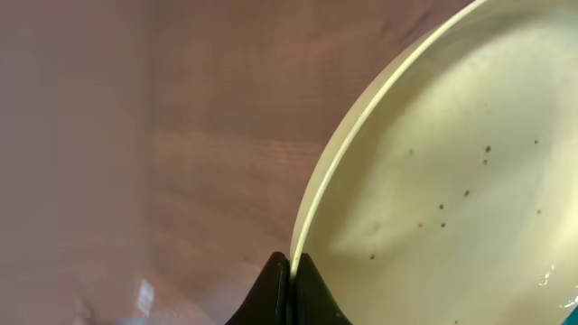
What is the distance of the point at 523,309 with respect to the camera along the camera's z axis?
15.3 centimetres

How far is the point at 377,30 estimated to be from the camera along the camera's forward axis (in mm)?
280

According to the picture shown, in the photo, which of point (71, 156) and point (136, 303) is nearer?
point (71, 156)

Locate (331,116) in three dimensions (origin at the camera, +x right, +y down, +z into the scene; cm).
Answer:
(4.4, -5.0, 31.4)

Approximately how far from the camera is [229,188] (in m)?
0.437

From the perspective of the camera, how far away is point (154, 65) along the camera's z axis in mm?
575

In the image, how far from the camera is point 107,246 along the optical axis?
556 mm

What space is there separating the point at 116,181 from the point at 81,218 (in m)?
0.085

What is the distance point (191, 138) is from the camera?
0.519m

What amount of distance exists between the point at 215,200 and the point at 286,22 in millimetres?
279

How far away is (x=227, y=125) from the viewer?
44.6cm

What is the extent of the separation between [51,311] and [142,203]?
0.751ft

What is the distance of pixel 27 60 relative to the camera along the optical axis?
451 millimetres

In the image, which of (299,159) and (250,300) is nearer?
(250,300)

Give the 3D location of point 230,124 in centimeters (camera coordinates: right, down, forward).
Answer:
(-8.9, -5.9, 43.9)

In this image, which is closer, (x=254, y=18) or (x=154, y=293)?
(x=254, y=18)

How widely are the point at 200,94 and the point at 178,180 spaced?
16.8 cm
